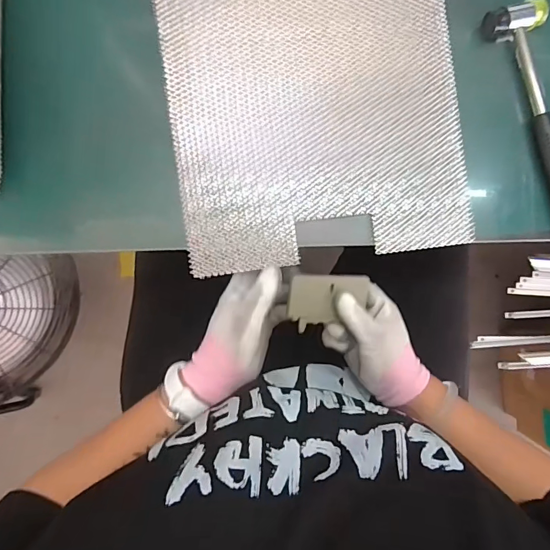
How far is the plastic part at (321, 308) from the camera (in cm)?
41.9
